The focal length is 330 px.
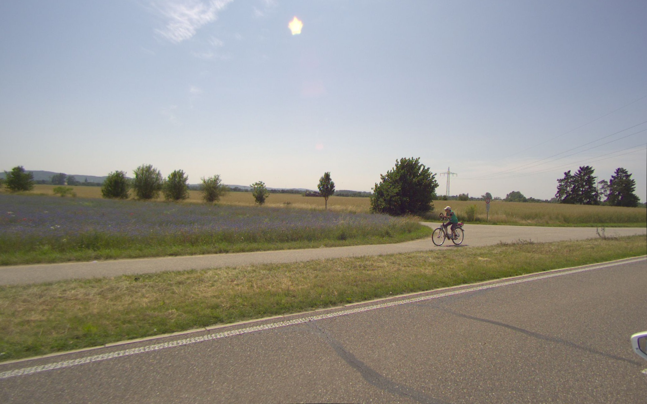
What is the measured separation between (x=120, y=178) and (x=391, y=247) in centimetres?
5935

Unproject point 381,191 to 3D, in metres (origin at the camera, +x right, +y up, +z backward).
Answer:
(6.63, 1.46, -39.83)

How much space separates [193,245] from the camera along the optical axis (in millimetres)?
10437

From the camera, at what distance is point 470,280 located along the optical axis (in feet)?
22.0

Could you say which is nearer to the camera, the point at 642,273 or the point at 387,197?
the point at 642,273

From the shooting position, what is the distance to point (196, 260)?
862 centimetres

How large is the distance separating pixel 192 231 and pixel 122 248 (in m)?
2.37

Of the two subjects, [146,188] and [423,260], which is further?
[146,188]

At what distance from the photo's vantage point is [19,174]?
68.9m

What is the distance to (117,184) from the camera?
2272 inches

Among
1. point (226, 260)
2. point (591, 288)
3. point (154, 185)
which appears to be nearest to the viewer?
point (591, 288)

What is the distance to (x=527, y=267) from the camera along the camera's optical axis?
26.0 ft

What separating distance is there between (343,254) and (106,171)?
6148cm

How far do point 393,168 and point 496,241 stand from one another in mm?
25671

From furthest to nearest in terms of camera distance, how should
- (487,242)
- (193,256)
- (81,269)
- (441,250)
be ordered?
(487,242)
(441,250)
(193,256)
(81,269)

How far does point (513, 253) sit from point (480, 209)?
32.4 metres

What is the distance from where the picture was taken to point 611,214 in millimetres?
38431

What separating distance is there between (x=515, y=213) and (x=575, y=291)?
119 feet

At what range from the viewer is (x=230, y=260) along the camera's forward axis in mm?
8535

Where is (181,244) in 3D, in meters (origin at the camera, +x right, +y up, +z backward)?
(-4.56, -1.22, -10.46)

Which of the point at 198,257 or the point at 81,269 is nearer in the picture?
the point at 81,269

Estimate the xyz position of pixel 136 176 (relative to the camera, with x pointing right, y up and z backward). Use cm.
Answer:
(-3028, 435, -5300)

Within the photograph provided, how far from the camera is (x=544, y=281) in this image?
21.6 feet
